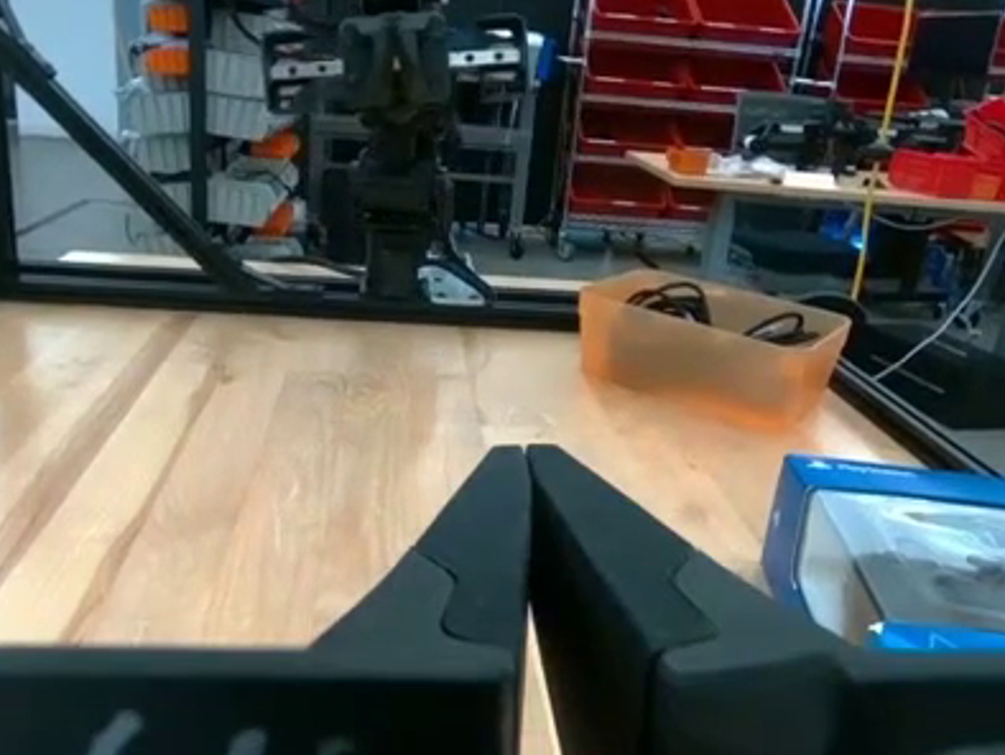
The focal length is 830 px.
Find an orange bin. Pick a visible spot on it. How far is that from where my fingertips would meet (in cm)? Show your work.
Where the fingertips would meet: pixel (521, 474), depth ≈ 10.9 cm
Orange bin: pixel (738, 378), depth ≈ 60.8 cm
Forward = object depth − fingertip depth = 60.8 − 10.9 = 49.9 cm
Right of the fingertips ≈ 20.9 cm
Down from the fingertips ≈ 1.5 cm
Distance = √(forward² + right² + down²) = √(49.9² + 20.9² + 1.5²) = 54.1 cm
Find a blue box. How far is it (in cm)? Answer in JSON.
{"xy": [937, 562], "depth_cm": 32.4}
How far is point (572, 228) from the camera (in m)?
4.500
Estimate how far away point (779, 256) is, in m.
3.170
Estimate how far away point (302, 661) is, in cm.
3.5
